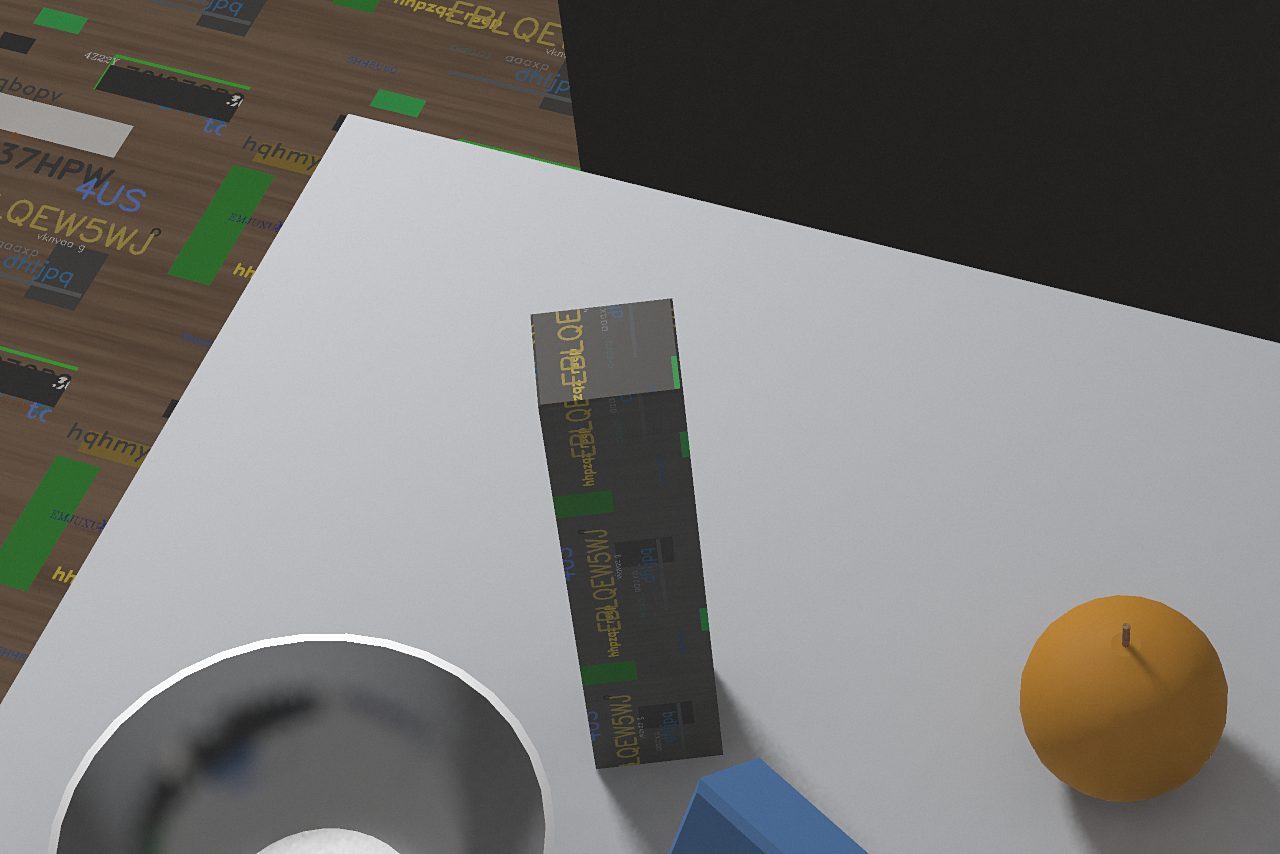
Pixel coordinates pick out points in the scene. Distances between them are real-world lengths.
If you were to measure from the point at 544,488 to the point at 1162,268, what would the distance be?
17.31 inches

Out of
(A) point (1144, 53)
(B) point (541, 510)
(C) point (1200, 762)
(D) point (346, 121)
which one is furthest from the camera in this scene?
(A) point (1144, 53)

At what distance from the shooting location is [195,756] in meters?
1.25

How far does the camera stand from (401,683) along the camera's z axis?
4.099 feet

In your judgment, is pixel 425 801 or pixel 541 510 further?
pixel 541 510

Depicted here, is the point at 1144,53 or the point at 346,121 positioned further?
the point at 1144,53

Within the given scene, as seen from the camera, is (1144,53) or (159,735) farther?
(1144,53)

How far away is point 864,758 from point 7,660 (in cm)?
101.9

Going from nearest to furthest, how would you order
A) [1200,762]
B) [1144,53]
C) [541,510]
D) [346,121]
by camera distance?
[1200,762], [541,510], [346,121], [1144,53]

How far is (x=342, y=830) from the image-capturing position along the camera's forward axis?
1.26m

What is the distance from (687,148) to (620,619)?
57.5cm

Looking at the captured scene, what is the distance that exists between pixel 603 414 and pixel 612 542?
6.4 cm

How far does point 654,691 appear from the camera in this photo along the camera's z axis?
4.048ft

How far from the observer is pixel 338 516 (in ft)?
4.41

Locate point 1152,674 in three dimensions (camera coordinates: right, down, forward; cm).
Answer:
(16.5, 8.0, 120.1)

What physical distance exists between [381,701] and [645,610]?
0.364 ft

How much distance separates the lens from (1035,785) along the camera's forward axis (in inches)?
49.23

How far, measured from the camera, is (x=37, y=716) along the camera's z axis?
1300mm

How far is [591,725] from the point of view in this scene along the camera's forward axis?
4.089 ft

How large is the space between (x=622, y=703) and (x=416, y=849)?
86 mm

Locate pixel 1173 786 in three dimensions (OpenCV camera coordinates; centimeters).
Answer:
(17.5, 11.8, 121.9)

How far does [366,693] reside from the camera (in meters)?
1.25

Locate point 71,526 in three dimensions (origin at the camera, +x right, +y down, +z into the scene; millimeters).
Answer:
(-341, 60, 2236)
